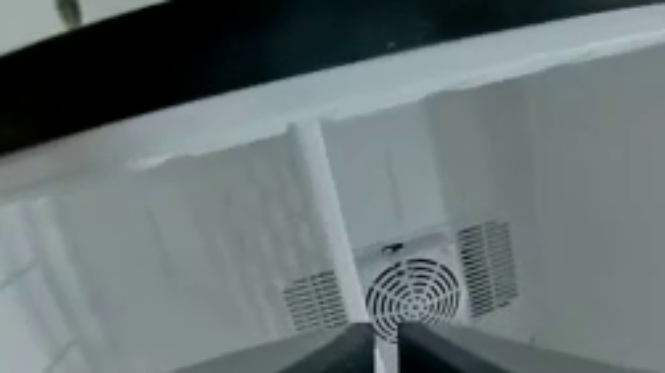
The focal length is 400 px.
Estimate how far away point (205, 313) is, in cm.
27.5
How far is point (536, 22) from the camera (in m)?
0.08
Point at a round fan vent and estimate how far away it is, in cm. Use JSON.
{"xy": [414, 289], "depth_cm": 30.8}
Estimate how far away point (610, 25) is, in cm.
8.9
